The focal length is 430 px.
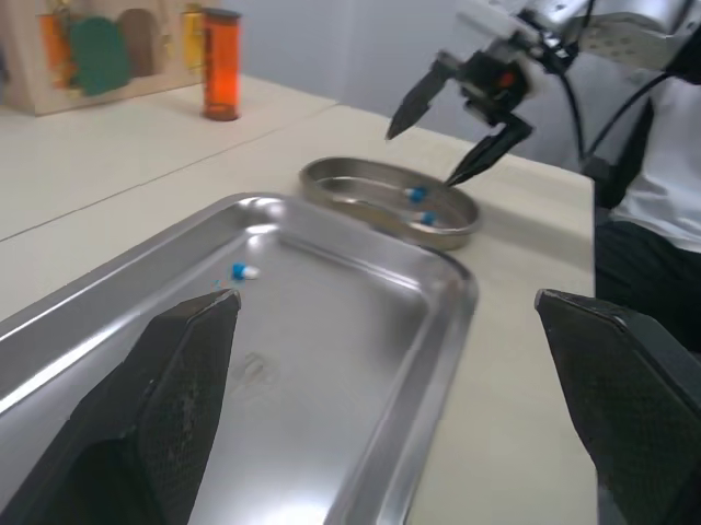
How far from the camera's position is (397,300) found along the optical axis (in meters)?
0.310

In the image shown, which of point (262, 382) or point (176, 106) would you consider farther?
point (176, 106)

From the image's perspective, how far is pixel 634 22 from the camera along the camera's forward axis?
324 mm

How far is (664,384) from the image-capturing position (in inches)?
2.45

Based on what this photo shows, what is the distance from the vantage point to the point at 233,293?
9.7cm

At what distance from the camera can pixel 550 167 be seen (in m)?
0.660

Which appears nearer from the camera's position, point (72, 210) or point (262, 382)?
point (262, 382)

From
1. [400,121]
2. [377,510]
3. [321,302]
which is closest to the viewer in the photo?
[377,510]

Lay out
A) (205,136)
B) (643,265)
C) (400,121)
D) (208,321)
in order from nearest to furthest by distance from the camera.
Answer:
(208,321), (400,121), (205,136), (643,265)

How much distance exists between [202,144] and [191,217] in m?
0.204

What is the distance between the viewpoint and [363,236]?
337mm

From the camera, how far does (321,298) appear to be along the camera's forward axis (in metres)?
0.300

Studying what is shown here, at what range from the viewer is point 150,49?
55.5 cm

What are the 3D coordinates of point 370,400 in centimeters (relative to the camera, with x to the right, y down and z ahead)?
(1.0, 7.6, 23.5)

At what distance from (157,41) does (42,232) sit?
369mm

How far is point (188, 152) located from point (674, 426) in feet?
1.566

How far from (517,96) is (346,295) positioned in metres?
0.211

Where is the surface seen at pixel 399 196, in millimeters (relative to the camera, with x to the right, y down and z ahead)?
(48, -68, 444)

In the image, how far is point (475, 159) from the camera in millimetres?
369

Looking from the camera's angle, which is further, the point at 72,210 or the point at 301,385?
the point at 72,210

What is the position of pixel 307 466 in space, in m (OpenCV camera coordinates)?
(-0.021, 0.095, 0.199)

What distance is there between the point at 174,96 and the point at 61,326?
0.468m

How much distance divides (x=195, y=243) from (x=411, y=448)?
0.202 m
